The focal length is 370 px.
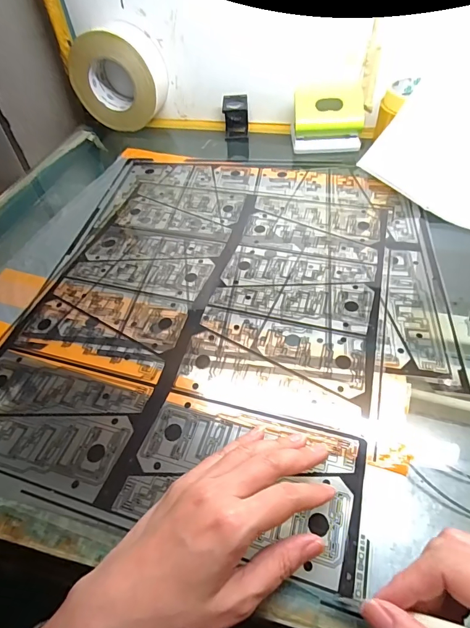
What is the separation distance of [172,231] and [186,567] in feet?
1.17

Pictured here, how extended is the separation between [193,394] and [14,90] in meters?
0.79

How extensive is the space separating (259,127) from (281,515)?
61.9cm

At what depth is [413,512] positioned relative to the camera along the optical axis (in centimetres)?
39.3

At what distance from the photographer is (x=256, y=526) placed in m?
0.20

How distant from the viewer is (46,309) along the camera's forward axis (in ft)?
1.26

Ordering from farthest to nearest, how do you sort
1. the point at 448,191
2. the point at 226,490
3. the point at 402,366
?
the point at 448,191
the point at 402,366
the point at 226,490

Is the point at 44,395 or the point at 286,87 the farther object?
the point at 286,87

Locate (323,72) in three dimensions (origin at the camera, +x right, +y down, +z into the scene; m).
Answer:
(0.139, -0.378, 0.588)

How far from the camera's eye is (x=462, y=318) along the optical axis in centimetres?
51.6

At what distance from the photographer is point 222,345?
34.0cm

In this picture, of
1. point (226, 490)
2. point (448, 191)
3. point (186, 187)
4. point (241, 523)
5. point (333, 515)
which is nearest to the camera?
point (241, 523)

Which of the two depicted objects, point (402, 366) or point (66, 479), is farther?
point (402, 366)

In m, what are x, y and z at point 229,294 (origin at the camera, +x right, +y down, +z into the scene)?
(-0.006, -0.020, 0.381)

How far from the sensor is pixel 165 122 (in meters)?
0.65

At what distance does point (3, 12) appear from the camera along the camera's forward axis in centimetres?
66.0

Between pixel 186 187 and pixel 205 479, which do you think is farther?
pixel 186 187

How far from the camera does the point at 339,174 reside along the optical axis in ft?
1.71

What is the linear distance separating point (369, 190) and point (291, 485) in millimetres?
396

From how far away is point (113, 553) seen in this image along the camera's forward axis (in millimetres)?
224

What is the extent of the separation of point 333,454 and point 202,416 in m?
0.10

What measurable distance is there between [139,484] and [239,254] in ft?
0.84

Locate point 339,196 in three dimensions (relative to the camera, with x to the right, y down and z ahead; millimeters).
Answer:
(137, -153, 488)
